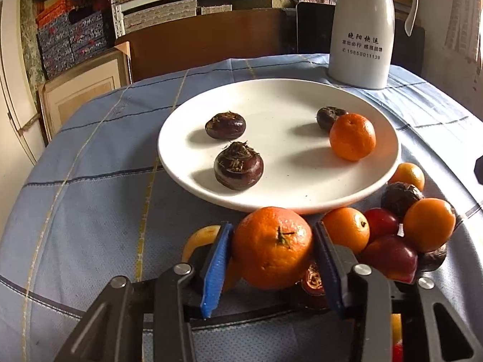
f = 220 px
**Next, the distance between the white plate at (305, 179) and the small dark fruit at (226, 126). Tell me briefly.**
I'd say 10.5 centimeters.

**To grasp the small dark fruit at (226, 126), what opening width is needed? Tell me briefly.**
Best guess: 4.5 centimeters.

**How about the big orange at (271, 242), does it exceed 7 centimeters across? True or false?**
false

**Which of the two, the big orange at (271, 242) or the small dark fruit at (226, 126), is further from the camera? Tell me briefly.**
The small dark fruit is deeper.

